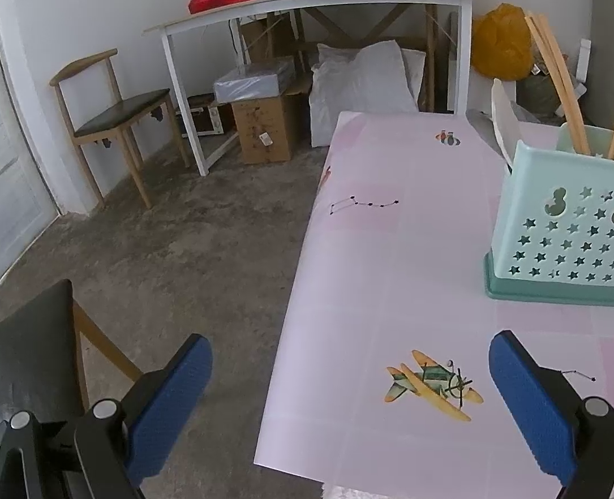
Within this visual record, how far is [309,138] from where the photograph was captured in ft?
5.28

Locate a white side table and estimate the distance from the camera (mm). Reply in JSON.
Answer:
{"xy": [316, 5], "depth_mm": 858}

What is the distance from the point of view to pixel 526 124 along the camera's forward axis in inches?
19.94

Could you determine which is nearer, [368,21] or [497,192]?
[497,192]

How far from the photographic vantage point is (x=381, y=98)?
1.45 meters

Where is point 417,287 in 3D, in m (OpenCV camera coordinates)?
(0.094, 0.033, 0.287)

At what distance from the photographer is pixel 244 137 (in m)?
1.45

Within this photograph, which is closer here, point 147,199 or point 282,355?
point 282,355

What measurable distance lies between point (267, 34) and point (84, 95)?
1.01 metres

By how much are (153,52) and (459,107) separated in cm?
168.3

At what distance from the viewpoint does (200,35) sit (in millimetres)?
1856

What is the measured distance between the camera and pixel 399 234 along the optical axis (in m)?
0.34

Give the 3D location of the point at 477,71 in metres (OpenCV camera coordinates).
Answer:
(0.838, -0.909, 1.432)

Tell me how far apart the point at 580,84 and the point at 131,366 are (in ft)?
7.90

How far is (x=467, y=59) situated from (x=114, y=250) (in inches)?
54.70

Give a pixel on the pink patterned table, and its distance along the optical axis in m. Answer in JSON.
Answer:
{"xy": [407, 276], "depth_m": 0.297}

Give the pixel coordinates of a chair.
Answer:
[22,368]

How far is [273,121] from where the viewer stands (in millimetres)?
1378

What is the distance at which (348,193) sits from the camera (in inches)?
16.06

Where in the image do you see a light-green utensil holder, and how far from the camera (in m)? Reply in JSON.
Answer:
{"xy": [599, 226], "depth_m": 0.186}

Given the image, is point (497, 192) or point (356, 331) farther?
point (497, 192)

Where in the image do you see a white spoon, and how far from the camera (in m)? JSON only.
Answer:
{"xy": [506, 118], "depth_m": 0.198}
